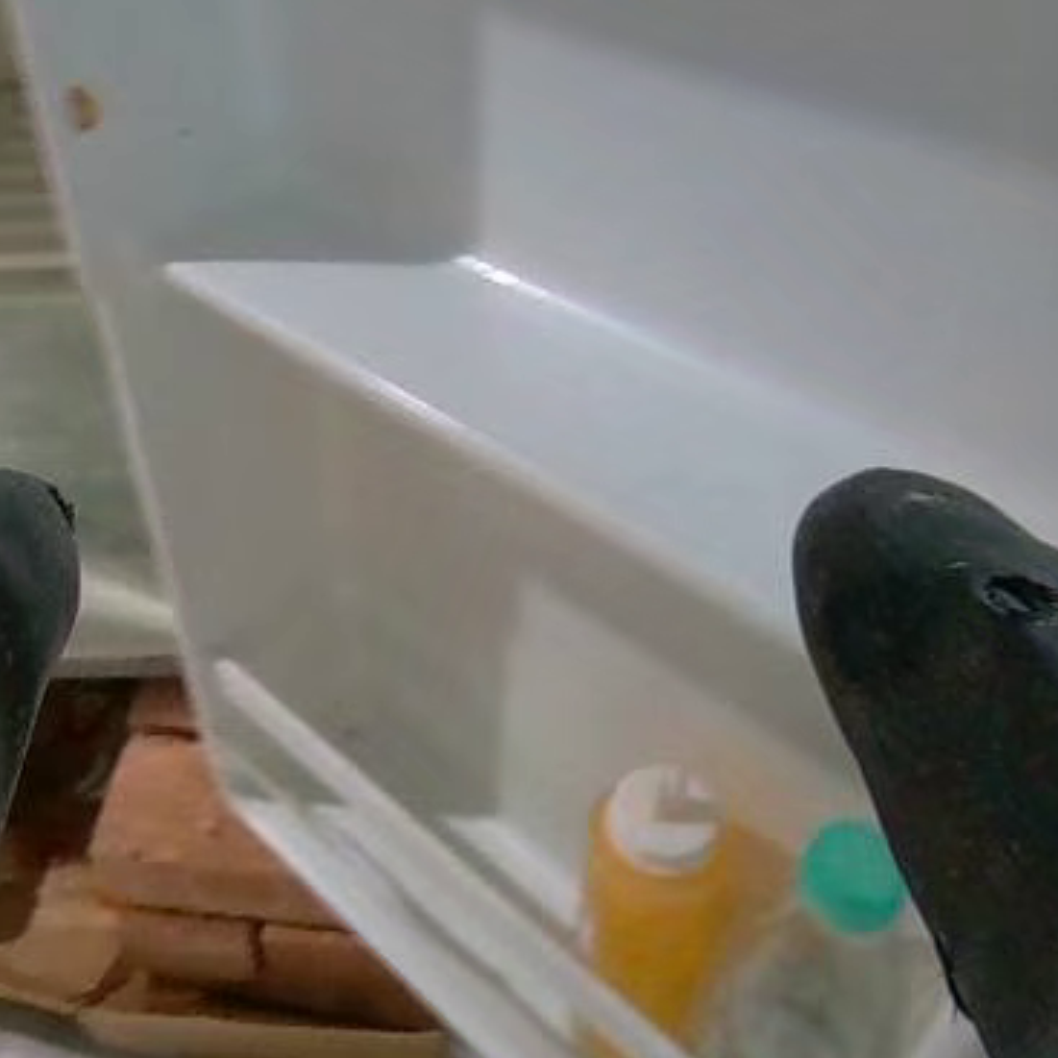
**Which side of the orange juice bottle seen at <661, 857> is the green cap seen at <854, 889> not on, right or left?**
left

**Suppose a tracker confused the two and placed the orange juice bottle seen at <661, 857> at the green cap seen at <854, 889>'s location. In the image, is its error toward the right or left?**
right

